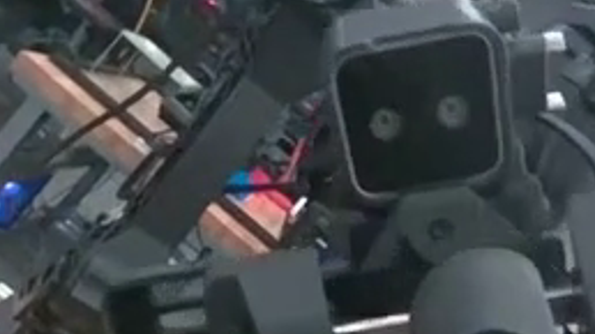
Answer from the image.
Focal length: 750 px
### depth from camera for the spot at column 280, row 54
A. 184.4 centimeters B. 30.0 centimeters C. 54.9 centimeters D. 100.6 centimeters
C

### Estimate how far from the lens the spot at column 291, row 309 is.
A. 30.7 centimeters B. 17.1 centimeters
B

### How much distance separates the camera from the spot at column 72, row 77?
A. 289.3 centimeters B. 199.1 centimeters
B

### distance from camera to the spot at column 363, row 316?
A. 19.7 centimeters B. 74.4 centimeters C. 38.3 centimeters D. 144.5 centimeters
A

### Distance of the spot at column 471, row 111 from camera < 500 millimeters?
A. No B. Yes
B

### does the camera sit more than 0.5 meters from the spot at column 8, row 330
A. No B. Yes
B

